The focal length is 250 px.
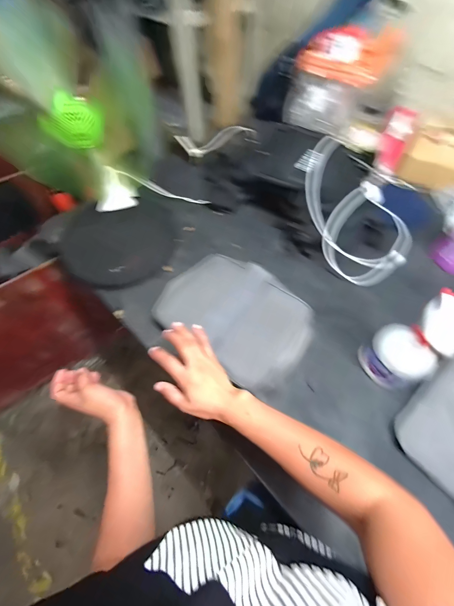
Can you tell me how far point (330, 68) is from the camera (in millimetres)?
685

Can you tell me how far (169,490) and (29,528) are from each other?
1.885 ft

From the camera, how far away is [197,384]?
0.36m

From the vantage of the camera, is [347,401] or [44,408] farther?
[44,408]

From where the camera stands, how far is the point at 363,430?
424mm

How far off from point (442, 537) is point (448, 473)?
22.9cm

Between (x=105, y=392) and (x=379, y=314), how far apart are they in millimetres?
571

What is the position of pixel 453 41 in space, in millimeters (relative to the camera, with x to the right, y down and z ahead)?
(651, -750, 718)

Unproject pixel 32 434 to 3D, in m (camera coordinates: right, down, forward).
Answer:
(-0.936, 0.631, 1.203)

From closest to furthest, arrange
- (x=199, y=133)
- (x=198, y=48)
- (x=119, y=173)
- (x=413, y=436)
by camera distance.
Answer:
(x=413, y=436) < (x=119, y=173) < (x=198, y=48) < (x=199, y=133)

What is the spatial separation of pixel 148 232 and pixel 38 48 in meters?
0.45

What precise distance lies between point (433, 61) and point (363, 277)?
76.2 cm

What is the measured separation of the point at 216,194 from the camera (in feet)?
2.35

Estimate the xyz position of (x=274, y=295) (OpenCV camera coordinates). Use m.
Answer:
(0.095, -0.016, 0.503)

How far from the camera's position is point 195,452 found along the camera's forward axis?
3.693ft

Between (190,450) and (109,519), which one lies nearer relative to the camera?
(109,519)

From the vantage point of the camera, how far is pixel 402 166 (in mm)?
731

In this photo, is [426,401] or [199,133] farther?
[199,133]

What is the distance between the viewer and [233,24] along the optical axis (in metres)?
0.93

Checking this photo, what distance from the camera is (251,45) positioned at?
3.851 ft

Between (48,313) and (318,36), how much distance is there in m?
1.25

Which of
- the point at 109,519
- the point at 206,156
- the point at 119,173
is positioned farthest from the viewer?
the point at 206,156

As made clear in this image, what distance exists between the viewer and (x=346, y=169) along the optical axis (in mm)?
598
